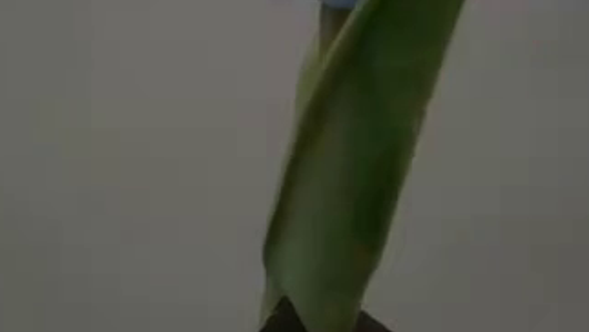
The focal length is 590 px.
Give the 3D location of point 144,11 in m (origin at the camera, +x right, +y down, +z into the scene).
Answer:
(-0.087, -0.088, 0.347)

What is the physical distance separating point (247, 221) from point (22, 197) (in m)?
0.113

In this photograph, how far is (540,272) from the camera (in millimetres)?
379

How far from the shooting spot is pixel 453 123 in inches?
15.89

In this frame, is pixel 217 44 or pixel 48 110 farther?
pixel 217 44

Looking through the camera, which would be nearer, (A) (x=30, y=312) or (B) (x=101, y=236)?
(A) (x=30, y=312)

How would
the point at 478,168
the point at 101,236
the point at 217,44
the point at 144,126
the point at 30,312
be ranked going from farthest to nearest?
the point at 478,168
the point at 217,44
the point at 144,126
the point at 101,236
the point at 30,312

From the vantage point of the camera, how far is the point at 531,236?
389mm

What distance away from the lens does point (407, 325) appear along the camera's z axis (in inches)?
12.86

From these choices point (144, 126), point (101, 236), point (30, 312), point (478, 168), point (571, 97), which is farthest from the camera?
point (571, 97)

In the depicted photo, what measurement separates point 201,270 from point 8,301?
9.1 cm

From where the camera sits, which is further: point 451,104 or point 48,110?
point 451,104

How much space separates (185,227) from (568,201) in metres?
0.270

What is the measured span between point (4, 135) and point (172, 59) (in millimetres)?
101

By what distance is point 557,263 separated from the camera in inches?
15.25

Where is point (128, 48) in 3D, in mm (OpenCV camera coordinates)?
(-93, -65, 333)

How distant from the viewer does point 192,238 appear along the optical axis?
30.1 centimetres

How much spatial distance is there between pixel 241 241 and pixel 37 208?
0.338 ft

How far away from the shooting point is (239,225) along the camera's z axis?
314 mm

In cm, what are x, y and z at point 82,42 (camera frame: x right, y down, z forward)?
(-11.5, -6.6, 32.4)

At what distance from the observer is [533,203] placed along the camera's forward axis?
0.401 m

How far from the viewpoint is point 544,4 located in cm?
49.3

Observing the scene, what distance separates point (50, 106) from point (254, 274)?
136 mm
